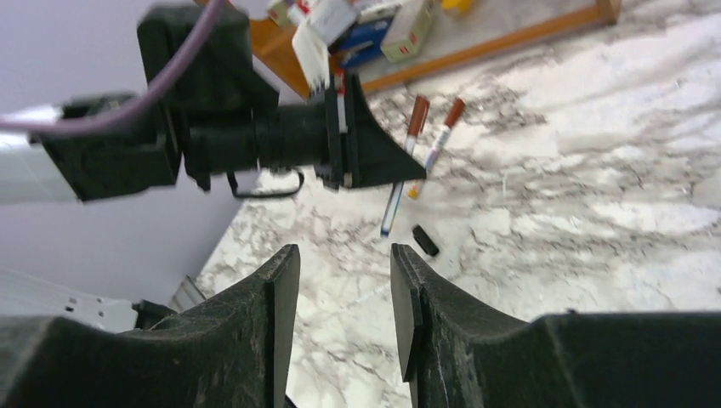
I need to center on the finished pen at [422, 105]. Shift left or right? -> Right.
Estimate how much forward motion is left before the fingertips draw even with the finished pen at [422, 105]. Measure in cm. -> 21.9 cm.
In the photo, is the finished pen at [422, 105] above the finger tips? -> Yes.
